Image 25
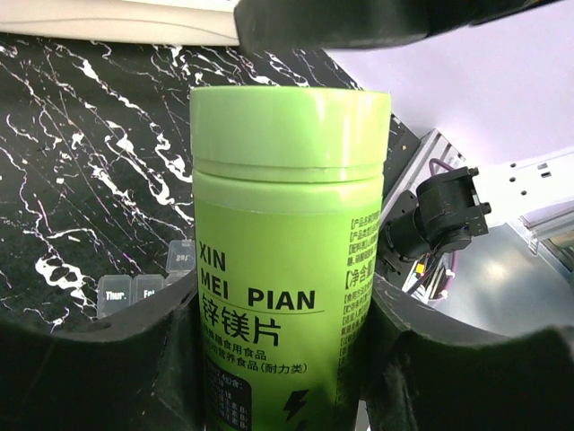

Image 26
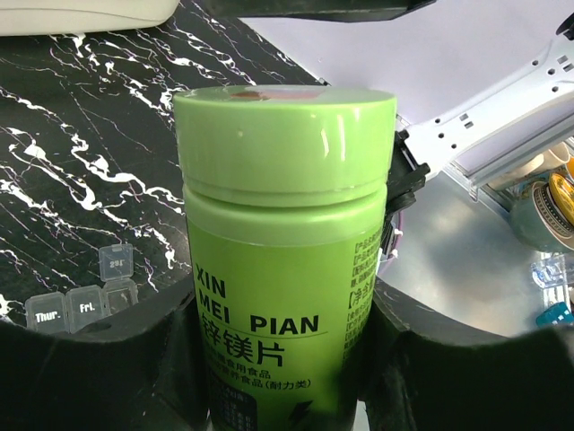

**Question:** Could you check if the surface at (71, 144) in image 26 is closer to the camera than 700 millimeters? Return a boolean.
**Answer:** true

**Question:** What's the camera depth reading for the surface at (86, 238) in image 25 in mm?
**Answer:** 339 millimeters

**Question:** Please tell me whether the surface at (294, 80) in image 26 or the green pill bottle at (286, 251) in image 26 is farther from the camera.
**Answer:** the surface at (294, 80) in image 26

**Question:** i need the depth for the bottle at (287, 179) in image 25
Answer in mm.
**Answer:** 68 millimeters

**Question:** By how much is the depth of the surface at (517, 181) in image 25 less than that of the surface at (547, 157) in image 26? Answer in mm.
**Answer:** 296 millimeters

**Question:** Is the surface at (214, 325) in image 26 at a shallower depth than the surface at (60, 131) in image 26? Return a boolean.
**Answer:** true

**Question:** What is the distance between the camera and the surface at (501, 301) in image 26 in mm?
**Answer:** 617 millimeters

